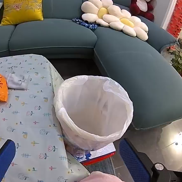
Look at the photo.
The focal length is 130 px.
camera to the lined bin at (x=94, y=110) distance pls
Use a full sentence. -> The camera's distance to the lined bin at (x=94, y=110) comes out to 55.8 cm.
What is the depth value of the spot at (x=31, y=12)? Use a full sentence. -> In camera coordinates, the spot at (x=31, y=12) has a depth of 95.2 cm.
Is the spot at (x=139, y=33) farther from the camera than the spot at (x=107, y=117), or is it the other way around? Use a full sentence. -> Of the two, the spot at (x=139, y=33) and the spot at (x=107, y=117), the farther is the spot at (x=139, y=33).
Need depth of the spot at (x=98, y=56) from the camera. Use a full sentence. -> Relative to the camera, the spot at (x=98, y=56) sits at a depth of 95.4 cm.
Which has the larger distance to the camera, the spot at (x=132, y=54) or the spot at (x=72, y=159)? Use a full sentence. -> Between the spot at (x=132, y=54) and the spot at (x=72, y=159), the object deeper in the scene is the spot at (x=132, y=54).
Could you tell me how far apart the spot at (x=72, y=159) and the lined bin at (x=94, y=110) really are? Use a full sentence. -> Measured point to point, the spot at (x=72, y=159) and the lined bin at (x=94, y=110) are 24.7 cm apart.
